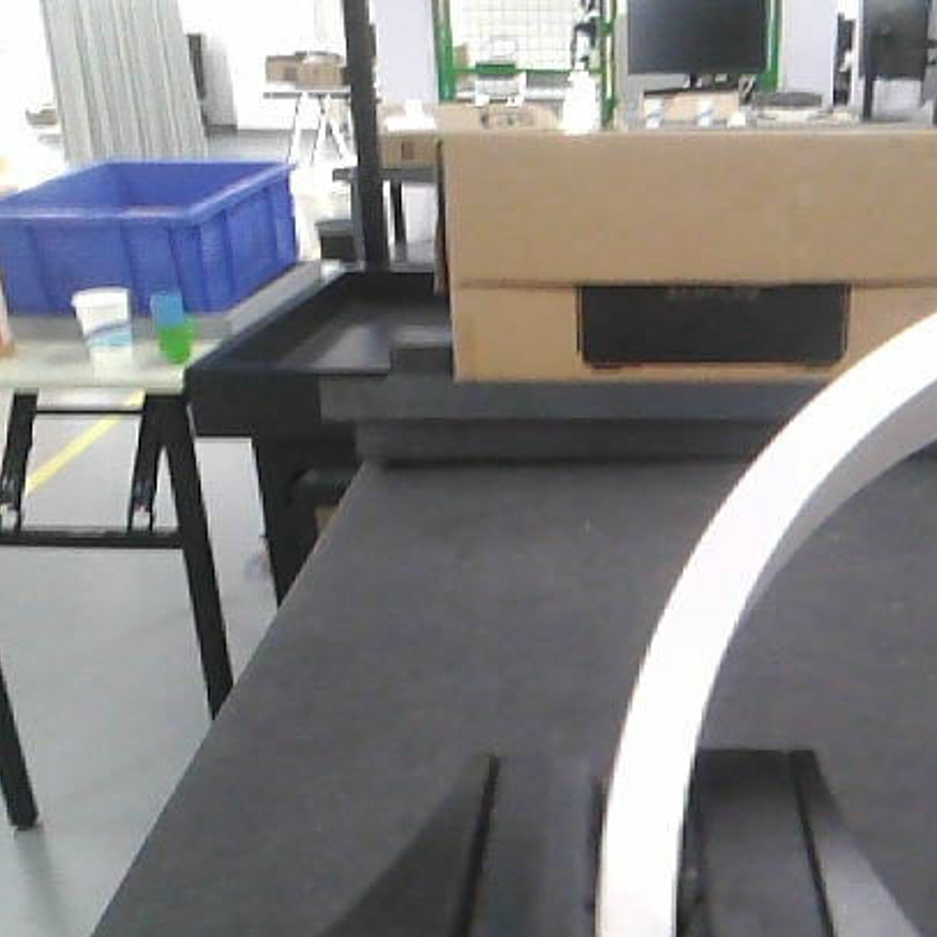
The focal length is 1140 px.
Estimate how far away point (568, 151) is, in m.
0.972
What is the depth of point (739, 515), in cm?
11.8
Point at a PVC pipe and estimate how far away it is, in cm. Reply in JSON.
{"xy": [831, 451], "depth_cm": 11.3}
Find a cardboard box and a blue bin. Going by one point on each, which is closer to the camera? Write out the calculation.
Cardboard box: pixel (705, 243), depth ≈ 99.6 cm
Blue bin: pixel (135, 231), depth ≈ 154.8 cm
Compare the depths: 99.6 < 154.8
Answer: cardboard box
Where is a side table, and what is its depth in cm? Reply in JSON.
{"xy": [24, 356], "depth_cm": 153.2}
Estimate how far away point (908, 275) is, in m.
1.008
